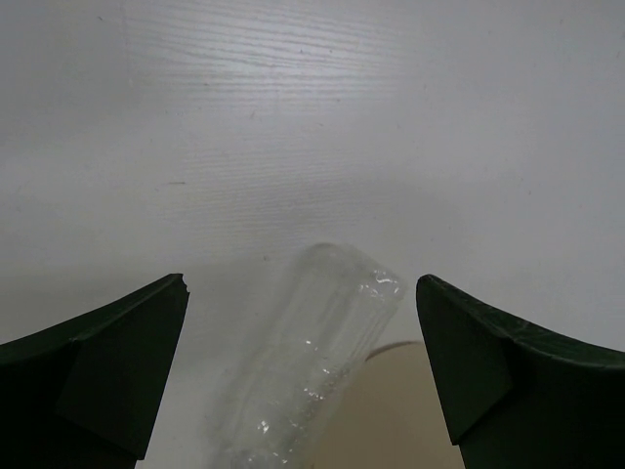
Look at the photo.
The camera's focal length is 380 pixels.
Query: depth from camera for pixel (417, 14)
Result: Depth: 0.284 metres.
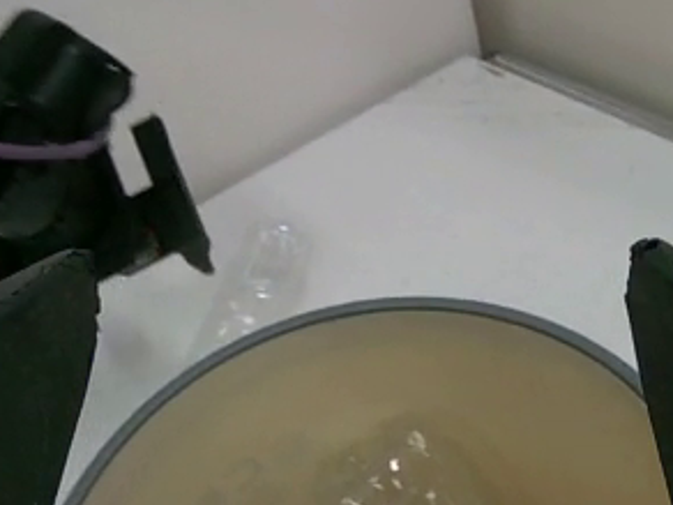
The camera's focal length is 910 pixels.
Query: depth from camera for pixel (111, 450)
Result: Depth: 0.370 metres.
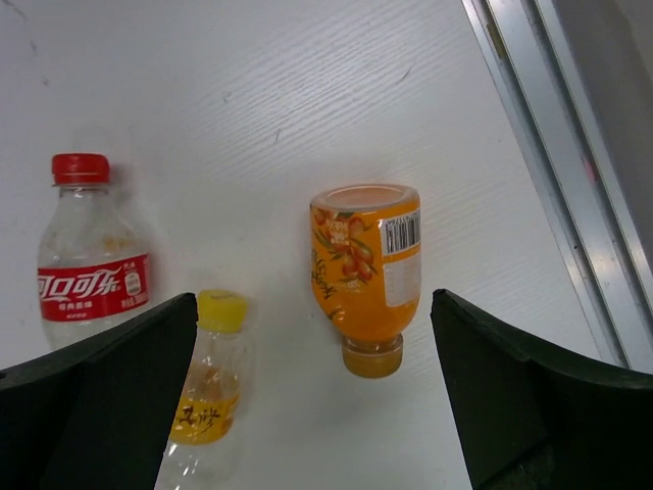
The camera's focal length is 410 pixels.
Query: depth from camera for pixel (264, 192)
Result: Depth: 0.269 metres.
